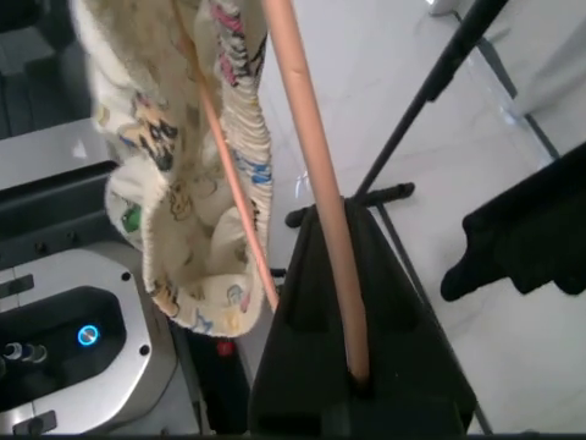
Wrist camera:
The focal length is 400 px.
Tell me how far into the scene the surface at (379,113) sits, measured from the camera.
1.32 m
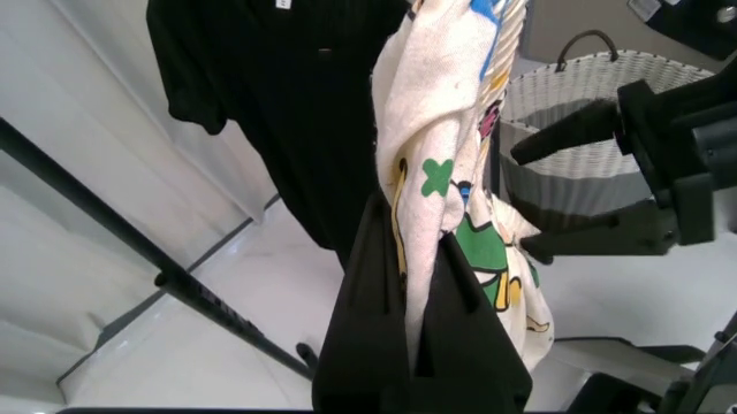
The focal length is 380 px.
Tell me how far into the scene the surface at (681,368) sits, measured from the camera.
0.69 m
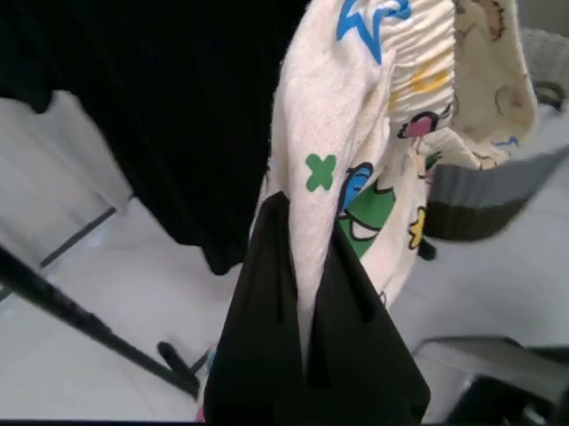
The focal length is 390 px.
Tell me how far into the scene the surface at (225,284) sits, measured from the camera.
1.21 m
